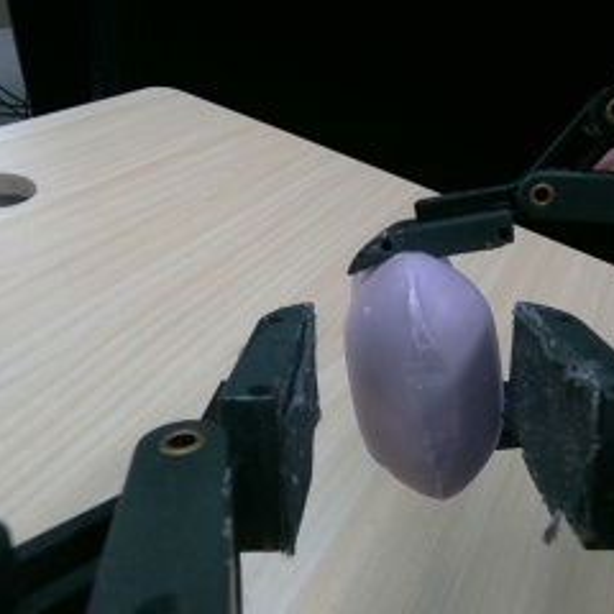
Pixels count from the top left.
**What depth would a depth sensor at the camera report for the soap, in cm? Tell me briefly.**
Estimated at 10.5 centimeters.

**Not the length, the width: how wide is the soap, in cm? Tell me briefly.**
It's about 3.0 centimeters across.

**Whats the length of the soap
[cm] Tell me briefly.**
It's about 5.0 centimeters long.

